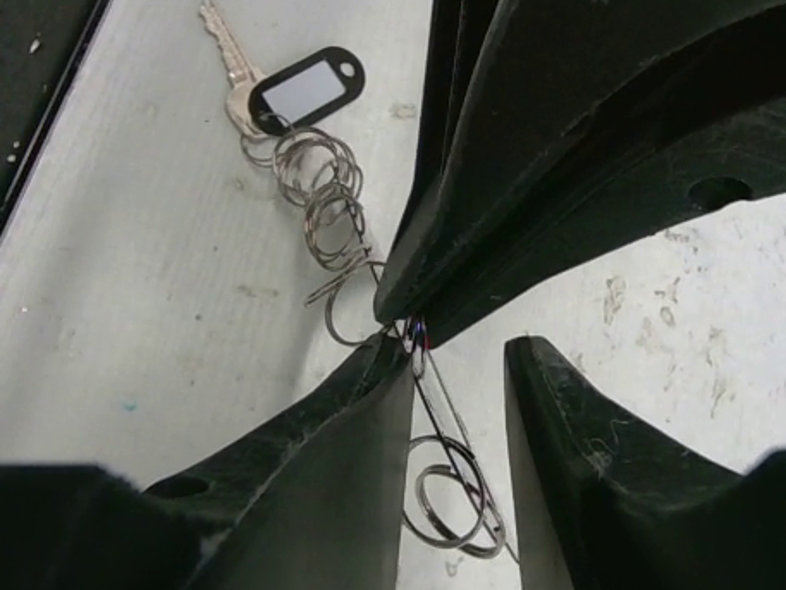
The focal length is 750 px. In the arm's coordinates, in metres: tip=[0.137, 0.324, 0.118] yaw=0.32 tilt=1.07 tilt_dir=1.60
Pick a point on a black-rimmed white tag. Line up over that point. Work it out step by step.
Black-rimmed white tag: at (313, 88)
Going straight down, the gripper lands at: (294, 330)
Offset right in the image ≈ 0.005 m
Offset up in the image ≈ 0.088 m
Image right, in the arm's axes = (cos(yaw), sin(yaw)) = (cos(0.32), sin(0.32)) = (0.949, 0.315)
Image up, in the arm's axes = (-sin(yaw), cos(yaw)) = (-0.315, 0.949)
Move = offset right * image right + offset up * image up = 0.005 * (0.949, 0.315) + 0.088 * (-0.315, 0.949) = (-0.023, 0.085) m
Goal = tip + move = (0.137, 0.324) + (-0.023, 0.085) = (0.114, 0.409) m
Length of the move = sqrt((-0.023)^2 + 0.085^2) = 0.088 m
Lined up already (within 0.02 m)? 0.088 >= 0.02, so no
